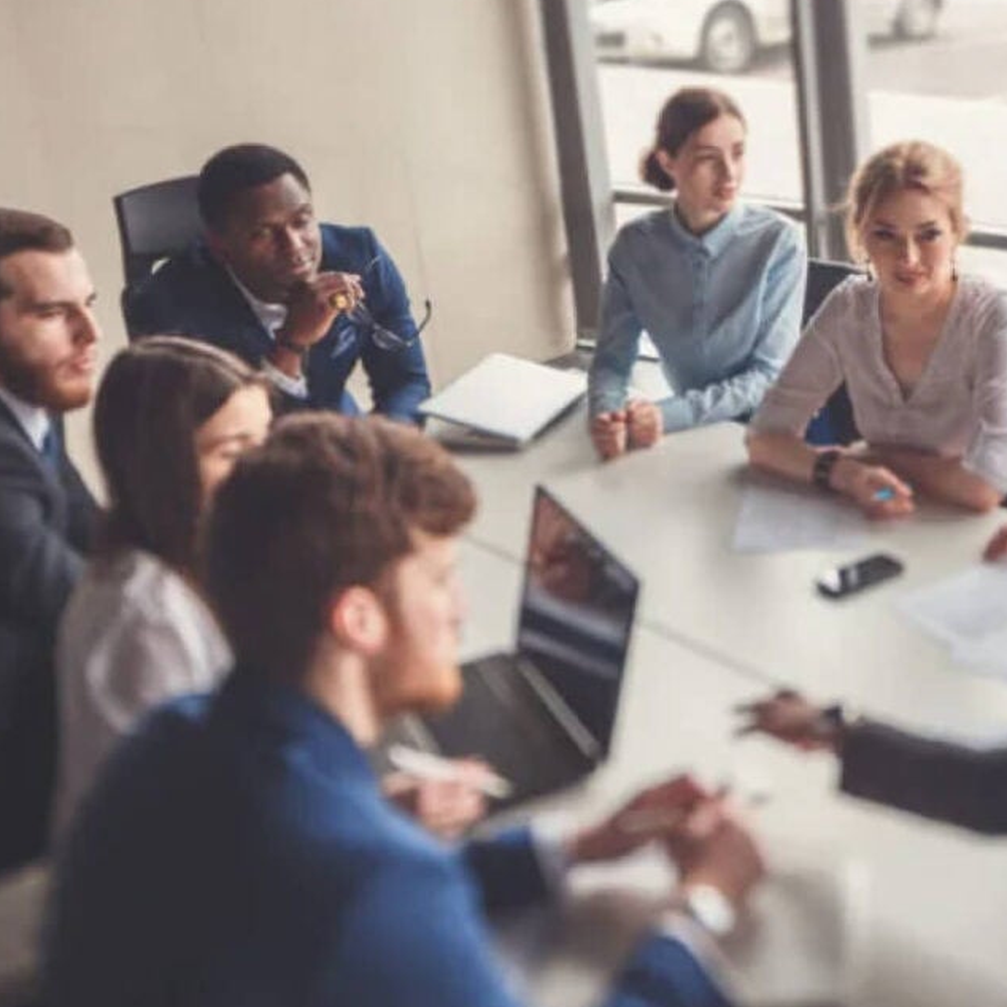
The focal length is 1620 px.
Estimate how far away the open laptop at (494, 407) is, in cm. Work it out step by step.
Opposite edges: (432, 396), (573, 410)
Physical span across the line of sight ≈ 27.9 cm
Span in the image = sqrt((573 - 432)^2 + (410 - 396)^2) = 142 px
Distance = focal length * physical span / span in the image = 1620 * 27.9 / 142 = 318.3 cm
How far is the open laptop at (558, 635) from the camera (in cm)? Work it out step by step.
Opposite edges: (619, 557), (496, 810)
Physical span across the line of sight ≈ 34.9 cm
Span in the image = sqrt((619 - 496)^2 + (810 - 557)^2) = 281 px
Distance = focal length * physical span / span in the image = 1620 * 34.9 / 281 = 201.2 cm
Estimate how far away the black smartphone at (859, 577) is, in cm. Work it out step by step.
Opposite edges: (816, 592), (902, 561)
Physical span across the line of sight ≈ 13.1 cm
Span in the image = sqrt((902 - 816)^2 + (592 - 561)^2) = 91 px
Distance = focal length * physical span / span in the image = 1620 * 13.1 / 91 = 233.2 cm
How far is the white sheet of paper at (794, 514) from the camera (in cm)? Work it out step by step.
Opposite edges: (735, 517), (871, 527)
Physical span across the line of sight ≈ 21.8 cm
Span in the image = sqrt((871 - 735)^2 + (527 - 517)^2) = 136 px
Distance = focal length * physical span / span in the image = 1620 * 21.8 / 136 = 259.7 cm
